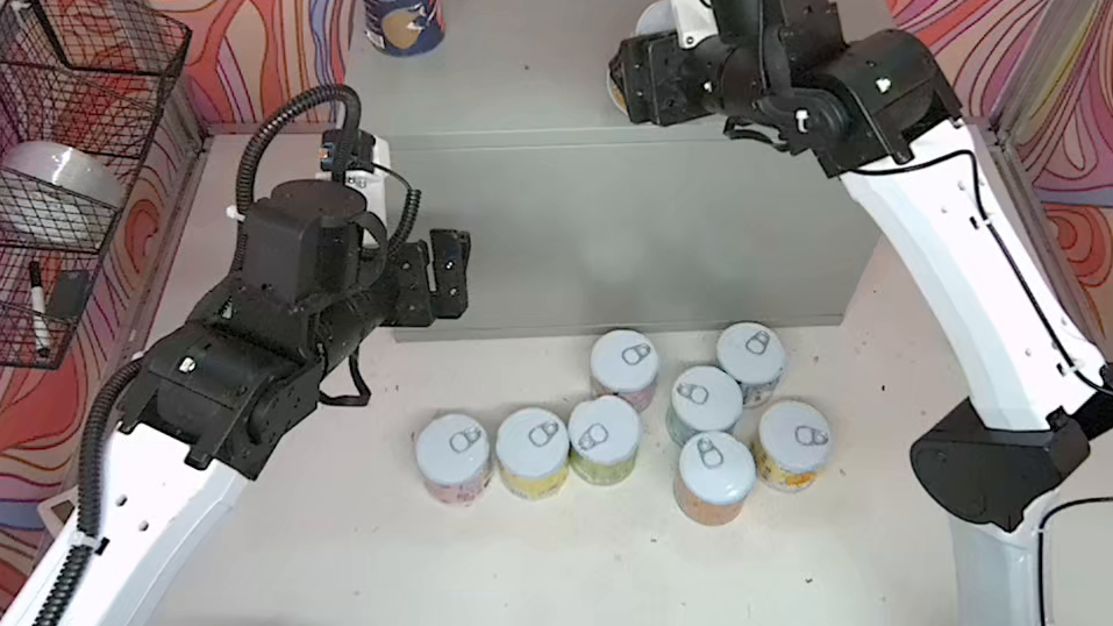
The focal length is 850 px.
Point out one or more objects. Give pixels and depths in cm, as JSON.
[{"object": "back left pink can", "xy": [625, 363], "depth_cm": 92.9}, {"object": "silver tape roll", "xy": [61, 191], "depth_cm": 71.4}]
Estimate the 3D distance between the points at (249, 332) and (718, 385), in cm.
55.3
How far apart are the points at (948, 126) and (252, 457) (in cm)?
43.7
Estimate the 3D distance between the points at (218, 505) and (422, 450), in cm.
42.3
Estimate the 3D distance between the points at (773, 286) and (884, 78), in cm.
60.3
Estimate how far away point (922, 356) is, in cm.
100.4
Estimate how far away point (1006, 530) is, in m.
0.547
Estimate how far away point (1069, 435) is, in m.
0.473
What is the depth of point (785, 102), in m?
0.500
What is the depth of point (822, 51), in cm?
53.0
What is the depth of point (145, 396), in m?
0.457
